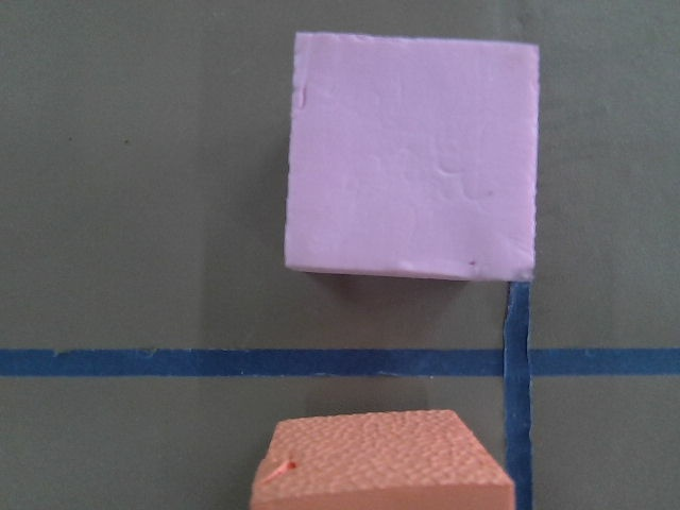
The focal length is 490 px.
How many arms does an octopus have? Eight arms
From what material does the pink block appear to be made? The pink block appears to be made of foam.
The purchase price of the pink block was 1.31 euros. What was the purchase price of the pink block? 1.31 euros
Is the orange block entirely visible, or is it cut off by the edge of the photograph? The orange block is cut off by the bottom edge of the photograph.
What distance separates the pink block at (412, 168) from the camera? Maybe 12.3 centimetres.
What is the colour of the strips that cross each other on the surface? The strips that cross each other are blue.
